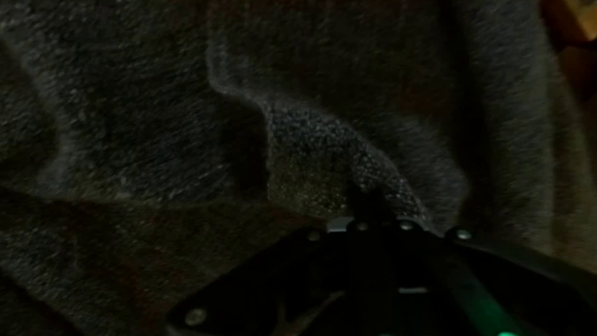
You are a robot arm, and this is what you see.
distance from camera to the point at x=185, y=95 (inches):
7.8
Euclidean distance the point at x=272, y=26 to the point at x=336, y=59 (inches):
1.6
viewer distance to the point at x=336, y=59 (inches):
8.0
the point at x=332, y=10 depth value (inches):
7.6
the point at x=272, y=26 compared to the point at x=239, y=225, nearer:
point at x=272, y=26
